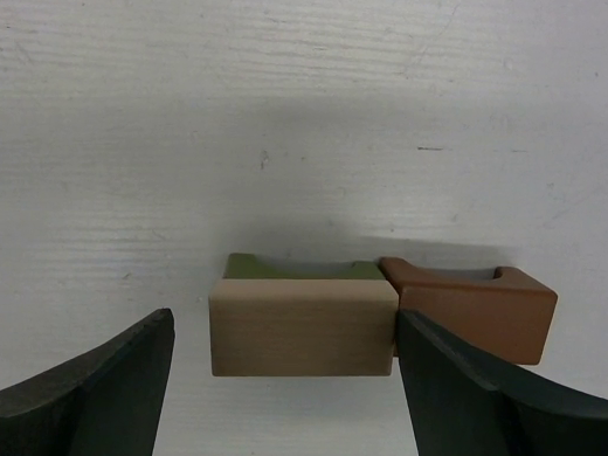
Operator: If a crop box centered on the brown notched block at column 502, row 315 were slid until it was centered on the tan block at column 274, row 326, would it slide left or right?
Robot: left
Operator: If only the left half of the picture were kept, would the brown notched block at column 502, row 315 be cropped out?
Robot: yes
